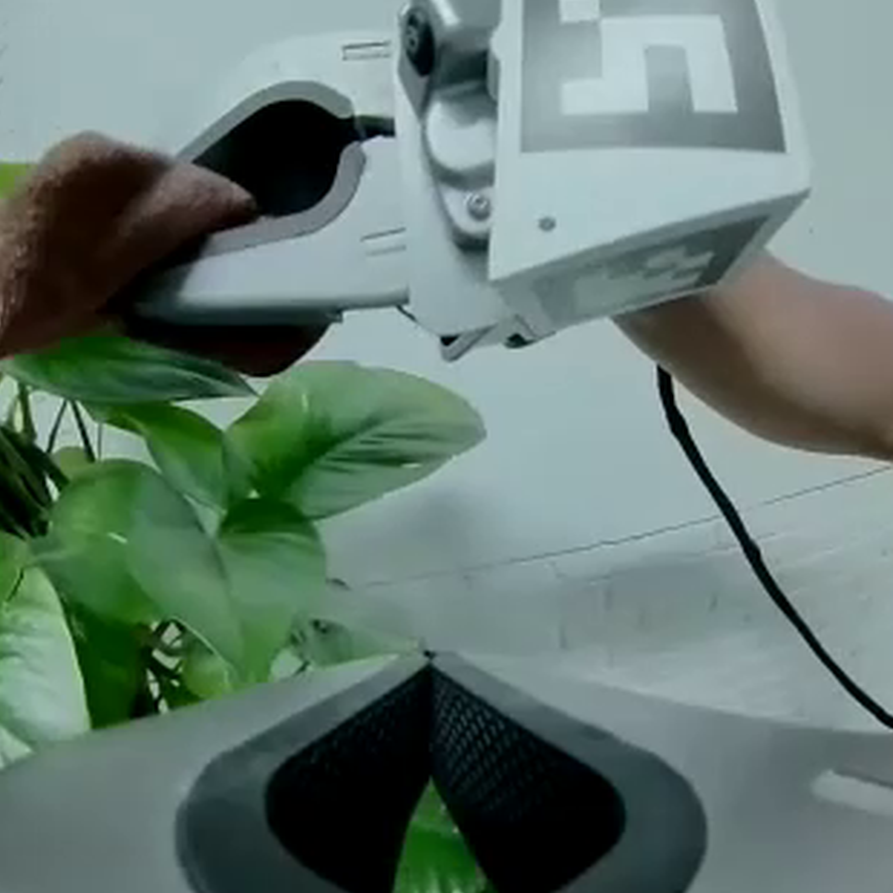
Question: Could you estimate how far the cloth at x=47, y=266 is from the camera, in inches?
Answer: Around 4.1 in.

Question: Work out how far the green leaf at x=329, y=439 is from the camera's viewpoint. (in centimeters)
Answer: Around 30.9 cm.

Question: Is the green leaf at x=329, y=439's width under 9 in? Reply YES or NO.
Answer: YES.

